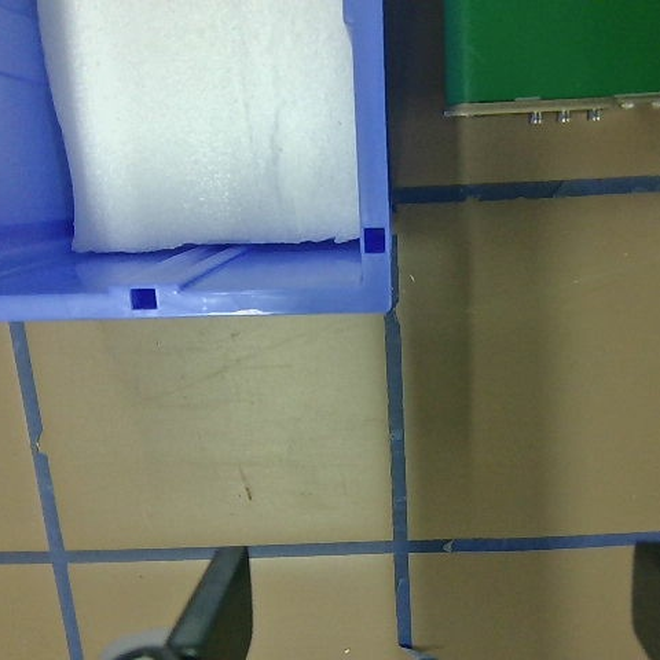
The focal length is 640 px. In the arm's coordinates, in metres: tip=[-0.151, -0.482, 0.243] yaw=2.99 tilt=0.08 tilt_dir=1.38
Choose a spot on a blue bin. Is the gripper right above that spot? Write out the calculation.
Blue bin: at (13, 268)
Going straight down, the gripper lands at: (410, 344)
Gap right in the picture ≈ -0.196 m
Gap up in the picture ≈ 0.061 m
Picture right, in the arm's axes = (cos(yaw), sin(yaw)) = (cos(2.99), sin(2.99)) = (-0.989, 0.151)
Picture up, in the arm's axes = (-sin(yaw), cos(yaw)) = (-0.151, -0.989)
Move = gap right × picture right + gap up × picture up = -0.196 × (-0.989, 0.151) + 0.061 × (-0.151, -0.989) = (0.185, -0.090) m
Target = tip + move = (-0.151, -0.482) + (0.185, -0.090) = (0.034, -0.572) m
Length of the move = √(0.185² + (-0.090)²) = 0.206 m
Lined up (within 0.02 m)? 0.206 ≥ 0.02, so no
